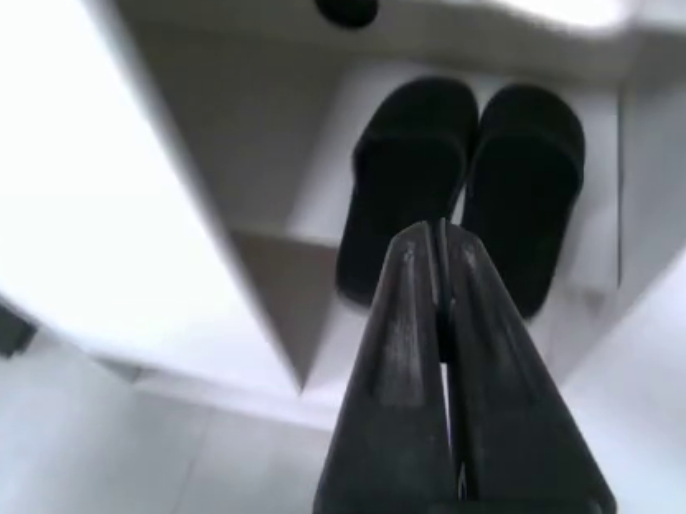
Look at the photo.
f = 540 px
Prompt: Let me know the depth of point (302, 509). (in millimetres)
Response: About 701 millimetres.

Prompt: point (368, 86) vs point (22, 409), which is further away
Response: Point (22, 409).

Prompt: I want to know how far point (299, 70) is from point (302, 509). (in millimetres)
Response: About 537 millimetres.

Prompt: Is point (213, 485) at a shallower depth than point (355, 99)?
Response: Nope.

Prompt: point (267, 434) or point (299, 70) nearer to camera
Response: Point (299, 70).

